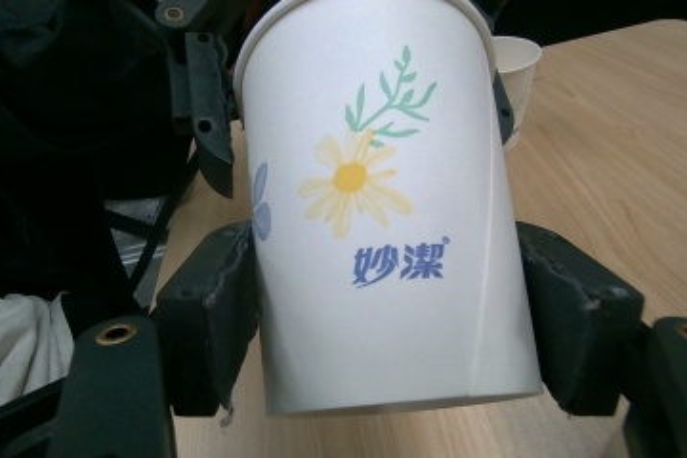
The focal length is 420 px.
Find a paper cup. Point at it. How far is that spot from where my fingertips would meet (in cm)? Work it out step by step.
Where the fingertips would meet: pixel (377, 253), depth ≈ 11.2 cm
Paper cup: pixel (397, 333), depth ≈ 7.0 cm
Ahead = object depth - fingertip depth = 7.0 - 11.2 = -4.2 cm
Right of the fingertips ≈ 0.0 cm
Down from the fingertips ≈ 1.1 cm
Total distance = √(ahead² + right² + down²) = √((-4.2)² + 0.0² + 1.1²) = 4.3 cm
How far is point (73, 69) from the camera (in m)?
0.284
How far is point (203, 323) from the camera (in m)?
0.066
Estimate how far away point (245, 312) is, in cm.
8.4
